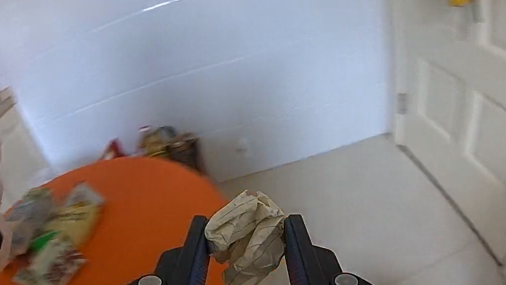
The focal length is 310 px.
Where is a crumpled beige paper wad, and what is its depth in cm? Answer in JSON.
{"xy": [248, 242], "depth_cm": 11.2}
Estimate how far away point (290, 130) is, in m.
1.511
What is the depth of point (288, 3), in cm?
117.9
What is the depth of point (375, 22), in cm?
126.1
